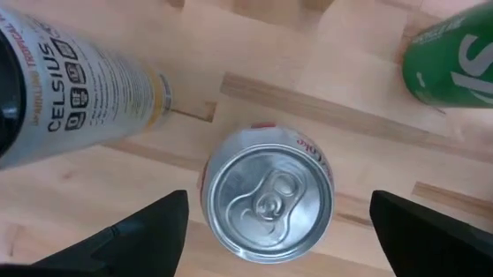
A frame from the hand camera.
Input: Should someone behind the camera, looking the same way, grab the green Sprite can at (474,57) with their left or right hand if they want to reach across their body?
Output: left
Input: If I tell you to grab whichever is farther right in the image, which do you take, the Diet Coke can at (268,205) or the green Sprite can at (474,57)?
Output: the green Sprite can
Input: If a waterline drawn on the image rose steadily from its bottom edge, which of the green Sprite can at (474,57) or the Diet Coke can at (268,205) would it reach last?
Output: the green Sprite can
